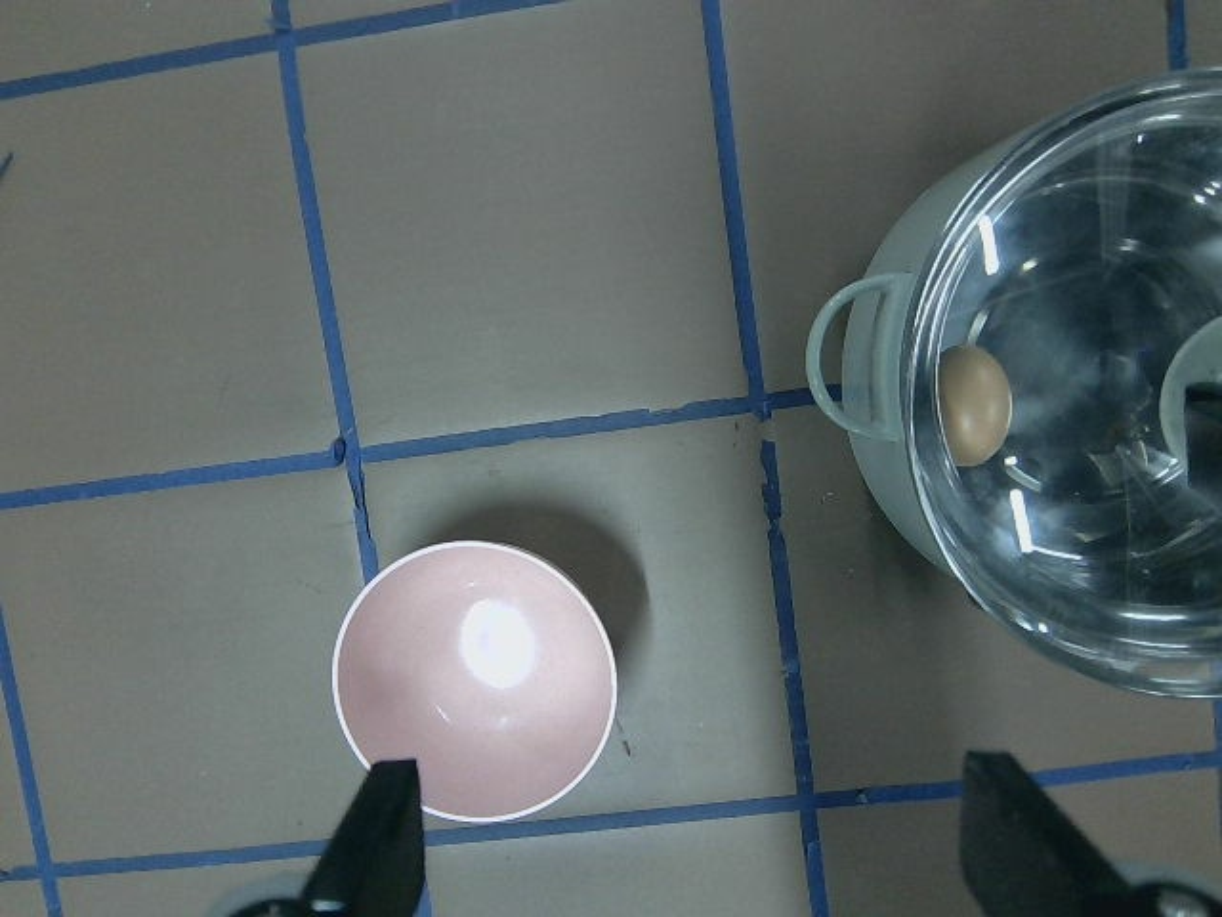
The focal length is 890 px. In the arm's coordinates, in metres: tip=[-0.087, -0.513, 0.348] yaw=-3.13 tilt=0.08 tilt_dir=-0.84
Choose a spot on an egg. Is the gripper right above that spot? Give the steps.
Egg: pixel (974, 386)
Spot straight below the gripper: (676, 529)
Gap right in the image ~ 0.142 m
Gap up in the image ~ 0.077 m
Image right, in the arm's axes = (cos(yaw), sin(yaw)) = (cos(-3.13), sin(-3.13)) = (-1.000, -0.012)
Image up, in the arm's axes = (-sin(yaw), cos(yaw)) = (0.012, -1.000)
Move = gap right * image right + gap up * image up = 0.142 * (-1.000, -0.012) + 0.077 * (0.012, -1.000) = (-0.141, -0.079) m
Goal = tip + move = (-0.087, -0.513) + (-0.141, -0.079) = (-0.228, -0.592) m
Distance to move = sqrt((-0.141)**2 + (-0.079)**2) = 0.162 m
Lined up (within 0.02 m)? 0.162 >= 0.02, so no
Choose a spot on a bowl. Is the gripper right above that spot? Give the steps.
Bowl: pixel (472, 663)
Spot straight below the gripper: (676, 529)
Gap right in the image ~ -0.121 m
Gap up in the image ~ -0.078 m
Image right, in the arm's axes = (cos(yaw), sin(yaw)) = (cos(-3.13), sin(-3.13)) = (-1.000, -0.012)
Image up, in the arm's axes = (-sin(yaw), cos(yaw)) = (0.012, -1.000)
Move = gap right * image right + gap up * image up = -0.121 * (-1.000, -0.012) + (-0.078) * (0.012, -1.000) = (0.120, 0.079) m
Goal = tip + move = (-0.087, -0.513) + (0.120, 0.079) = (0.033, -0.434) m
Distance to move = sqrt(0.120**2 + 0.079**2) = 0.144 m
Lined up (within 0.02 m)? 0.144 >= 0.02, so no
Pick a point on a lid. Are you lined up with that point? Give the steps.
Lid: pixel (1062, 344)
Spot straight below the gripper: (676, 529)
Gap right in the image ~ 0.200 m
Gap up in the image ~ 0.100 m
Image right, in the arm's axes = (cos(yaw), sin(yaw)) = (cos(-3.13), sin(-3.13)) = (-1.000, -0.012)
Image up, in the arm's axes = (-sin(yaw), cos(yaw)) = (0.012, -1.000)
Move = gap right * image right + gap up * image up = 0.200 * (-1.000, -0.012) + 0.100 * (0.012, -1.000) = (-0.199, -0.102) m
Goal = tip + move = (-0.087, -0.513) + (-0.199, -0.102) = (-0.286, -0.615) m
Distance to move = sqrt((-0.199)**2 + (-0.102)**2) = 0.224 m
Lined up (within 0.02 m)? 0.224 >= 0.02, so no
